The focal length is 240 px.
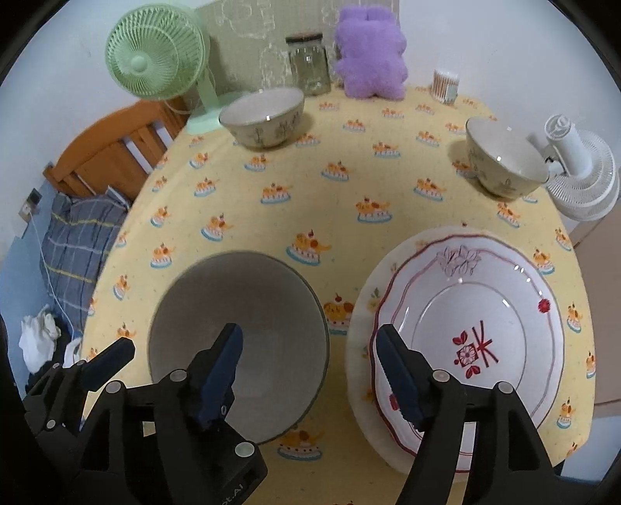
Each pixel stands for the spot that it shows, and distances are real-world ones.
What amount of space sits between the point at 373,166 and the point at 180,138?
404mm

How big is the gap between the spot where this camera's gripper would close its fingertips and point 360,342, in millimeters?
40

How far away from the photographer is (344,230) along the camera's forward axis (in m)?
0.239

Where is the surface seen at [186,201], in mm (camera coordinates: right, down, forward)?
(-175, -93, 301)

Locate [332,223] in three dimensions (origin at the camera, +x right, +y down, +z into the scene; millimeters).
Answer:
(24, -44, 245)

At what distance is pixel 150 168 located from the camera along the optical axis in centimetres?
67.2

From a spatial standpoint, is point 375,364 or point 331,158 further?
point 331,158

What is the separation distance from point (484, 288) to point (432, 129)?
28.7cm

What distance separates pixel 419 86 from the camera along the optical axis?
0.392m

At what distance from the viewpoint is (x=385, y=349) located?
0.097 metres

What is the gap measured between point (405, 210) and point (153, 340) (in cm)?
26.3

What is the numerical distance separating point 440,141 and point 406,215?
0.571 ft

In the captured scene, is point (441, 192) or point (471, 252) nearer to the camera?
point (471, 252)

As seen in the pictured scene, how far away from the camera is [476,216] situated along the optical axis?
224 mm

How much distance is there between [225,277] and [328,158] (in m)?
0.224

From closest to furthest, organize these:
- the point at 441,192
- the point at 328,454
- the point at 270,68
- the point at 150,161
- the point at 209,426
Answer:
the point at 209,426
the point at 328,454
the point at 441,192
the point at 270,68
the point at 150,161

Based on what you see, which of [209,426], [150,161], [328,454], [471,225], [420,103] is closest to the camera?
[209,426]

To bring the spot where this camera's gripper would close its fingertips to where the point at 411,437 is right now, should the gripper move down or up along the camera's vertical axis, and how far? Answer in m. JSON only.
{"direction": "down", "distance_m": 0.068}

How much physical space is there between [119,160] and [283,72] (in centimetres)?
65.9

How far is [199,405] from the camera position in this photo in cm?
6.4

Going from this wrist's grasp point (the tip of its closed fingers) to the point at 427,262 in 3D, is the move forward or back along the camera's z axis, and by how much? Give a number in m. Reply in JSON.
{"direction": "forward", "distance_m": 0.030}

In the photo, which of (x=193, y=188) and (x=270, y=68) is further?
(x=270, y=68)

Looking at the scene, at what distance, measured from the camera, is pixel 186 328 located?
5.81 inches

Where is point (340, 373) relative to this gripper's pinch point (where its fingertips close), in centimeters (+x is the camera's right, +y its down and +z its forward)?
(2.5, 4.9, 4.9)

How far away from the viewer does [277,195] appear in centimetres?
27.4

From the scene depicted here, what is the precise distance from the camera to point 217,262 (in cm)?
14.9

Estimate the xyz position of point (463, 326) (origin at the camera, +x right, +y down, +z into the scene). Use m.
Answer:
(0.121, 0.047, 0.155)
